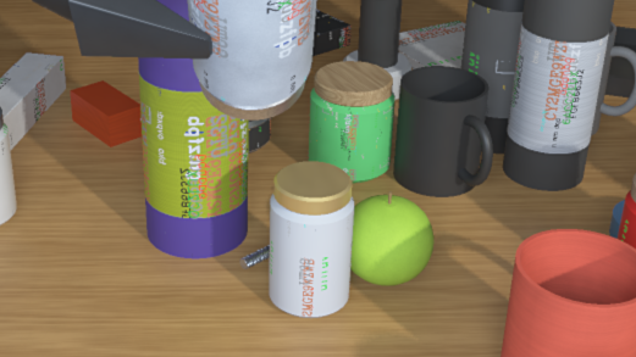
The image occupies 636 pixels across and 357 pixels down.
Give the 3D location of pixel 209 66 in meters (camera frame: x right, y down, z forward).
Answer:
(-0.057, -0.059, 0.555)

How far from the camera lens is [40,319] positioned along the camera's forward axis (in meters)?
0.809

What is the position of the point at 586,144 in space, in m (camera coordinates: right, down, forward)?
(0.248, -0.032, 0.997)

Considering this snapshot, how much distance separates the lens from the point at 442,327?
0.822 meters

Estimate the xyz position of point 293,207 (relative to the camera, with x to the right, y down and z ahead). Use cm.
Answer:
(-1.8, 2.1, 77.4)

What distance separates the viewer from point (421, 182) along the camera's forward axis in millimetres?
984

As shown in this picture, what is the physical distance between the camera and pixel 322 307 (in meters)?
0.814

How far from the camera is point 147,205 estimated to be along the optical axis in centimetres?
89.1

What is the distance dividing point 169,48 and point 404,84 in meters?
0.478

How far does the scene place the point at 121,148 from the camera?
1048 millimetres

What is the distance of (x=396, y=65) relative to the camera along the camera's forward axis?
1.157m

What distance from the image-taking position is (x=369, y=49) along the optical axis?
114.0cm

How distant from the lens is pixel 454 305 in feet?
2.777
